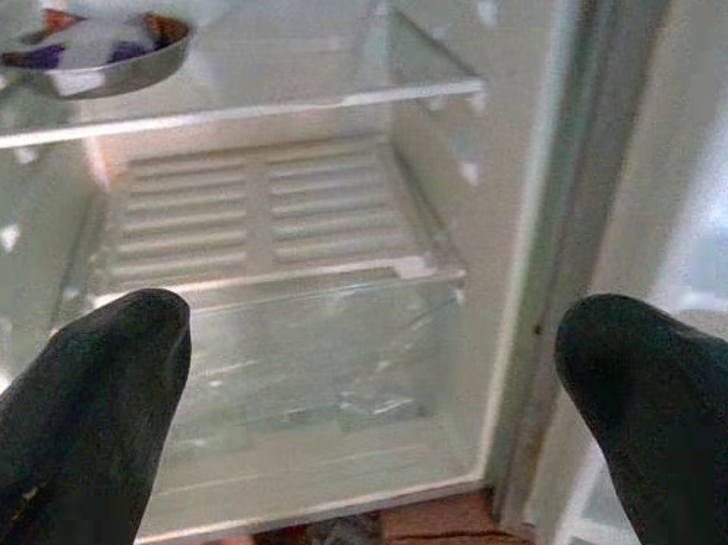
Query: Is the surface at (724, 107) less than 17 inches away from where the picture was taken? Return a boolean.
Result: true
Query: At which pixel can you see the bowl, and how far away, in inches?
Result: (123, 76), 17 inches
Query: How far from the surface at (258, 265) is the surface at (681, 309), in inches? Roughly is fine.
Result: 13 inches
